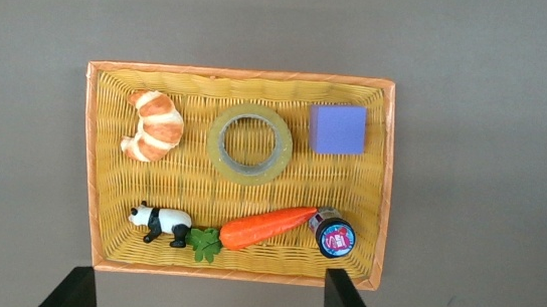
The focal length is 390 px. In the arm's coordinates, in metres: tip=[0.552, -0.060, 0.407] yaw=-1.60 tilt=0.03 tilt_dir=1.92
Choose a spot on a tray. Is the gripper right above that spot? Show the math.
Tray: pixel (93, 172)
Where the gripper would land: (234, 162)
Error right in the image: about -0.187 m
Error up in the image: about -0.006 m
Image right, in the arm's axes = (cos(yaw), sin(yaw)) = (cos(-1.60), sin(-1.60)) = (-0.029, -1.000)
Image up, in the arm's axes = (-sin(yaw), cos(yaw)) = (1.000, -0.029)
Move = error right * image right + error up * image up = -0.187 * (-0.029, -1.000) + (-0.006) * (1.000, -0.029) = (-0.001, 0.187) m
New position = tip + move = (0.552, -0.060) + (-0.001, 0.187) = (0.551, 0.127) m
Distance to move = sqrt((-0.001)^2 + 0.187^2) = 0.187 m
Lined up (within 0.02 m)? 0.187 >= 0.02, so no
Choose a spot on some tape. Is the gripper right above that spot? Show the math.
Tape: pixel (250, 143)
Where the gripper would land: (234, 162)
Error right in the image: about 0.023 m
Error up in the image: about 0.023 m
Image right, in the arm's axes = (cos(yaw), sin(yaw)) = (cos(-1.60), sin(-1.60)) = (-0.029, -1.000)
Image up, in the arm's axes = (-sin(yaw), cos(yaw)) = (1.000, -0.029)
Move = error right * image right + error up * image up = 0.023 * (-0.029, -1.000) + 0.023 * (1.000, -0.029) = (0.022, -0.024) m
New position = tip + move = (0.552, -0.060) + (0.022, -0.024) = (0.574, -0.084) m
Distance to move = sqrt(0.022^2 + (-0.024)^2) = 0.033 m
Lined up (within 0.02 m)? 0.033 >= 0.02, so no
